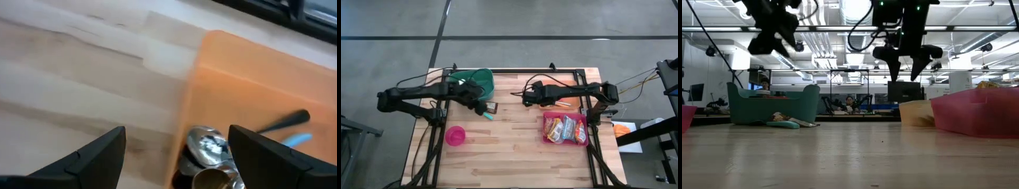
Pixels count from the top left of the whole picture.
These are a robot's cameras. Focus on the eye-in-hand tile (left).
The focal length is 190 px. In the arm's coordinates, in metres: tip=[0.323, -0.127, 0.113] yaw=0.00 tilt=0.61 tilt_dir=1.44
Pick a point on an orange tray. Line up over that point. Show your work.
Orange tray: at (258, 82)
Spot straight below the gripper: (162, 143)
Gap right in the image ~ 0.136 m
Gap up in the image ~ 0.087 m
Image right, in the arm's axes = (cos(yaw), sin(yaw)) = (cos(0.00), sin(0.00)) = (1.000, 0.000)
Image up, in the arm's axes = (-sin(yaw), cos(yaw)) = (0.000, 1.000)
Move = gap right * image right + gap up * image up = 0.136 * (1.000, 0.000) + 0.087 * (0.000, 1.000) = (0.136, 0.087) m
New position = tip + move = (0.323, -0.127) + (0.136, 0.087) = (0.459, -0.040) m
Distance to move = sqrt(0.136**2 + 0.087**2) = 0.161 m
Lined up to begin with (within 0.02 m)? 0.161 >= 0.02, so no
